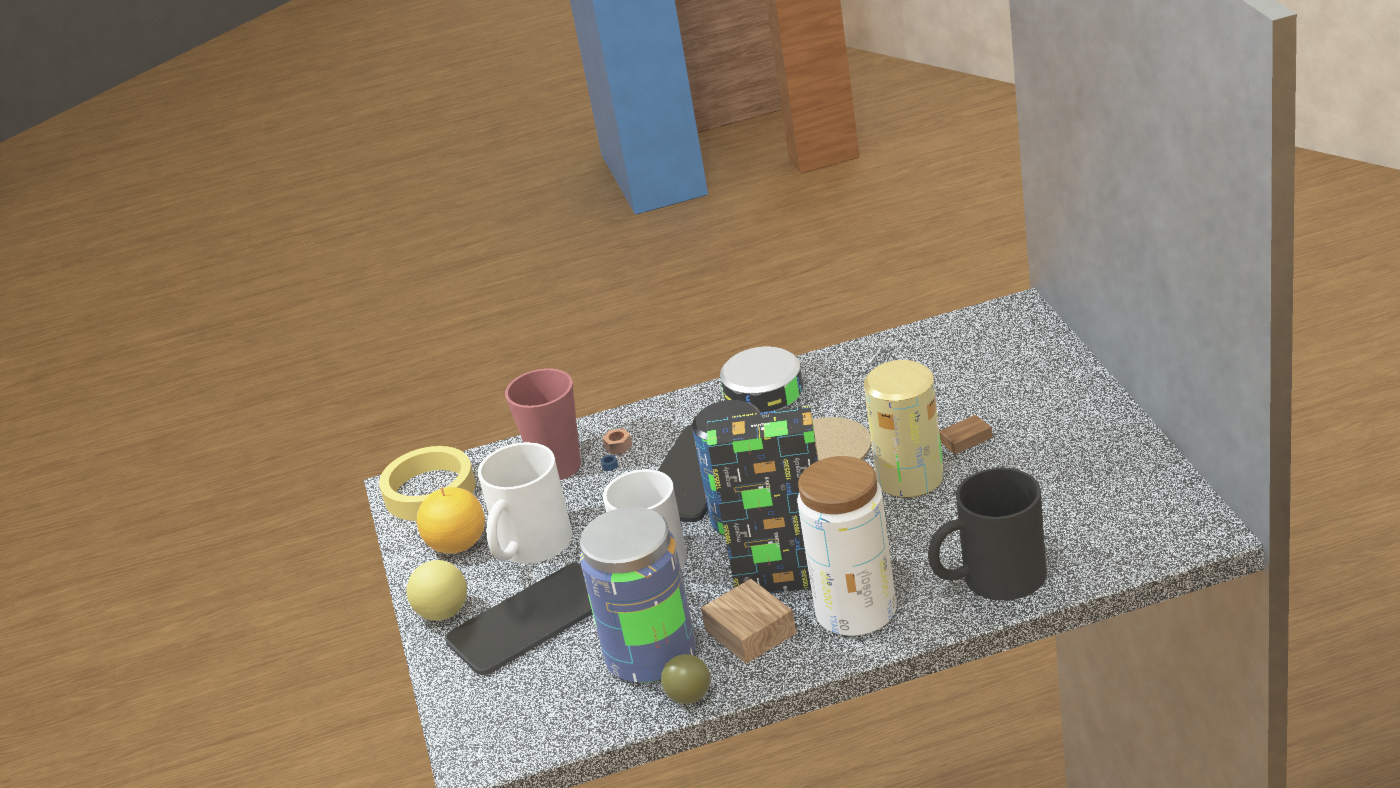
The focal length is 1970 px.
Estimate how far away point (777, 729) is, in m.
2.85
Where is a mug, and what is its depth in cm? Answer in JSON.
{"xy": [996, 543], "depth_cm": 172.4}
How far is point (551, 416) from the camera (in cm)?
196.8
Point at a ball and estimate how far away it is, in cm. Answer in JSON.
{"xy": [436, 590], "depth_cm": 182.5}
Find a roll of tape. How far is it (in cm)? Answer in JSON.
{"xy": [420, 466], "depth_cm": 206.5}
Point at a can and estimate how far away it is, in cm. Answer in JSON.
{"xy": [904, 428], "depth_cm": 185.5}
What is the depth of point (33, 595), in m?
3.41
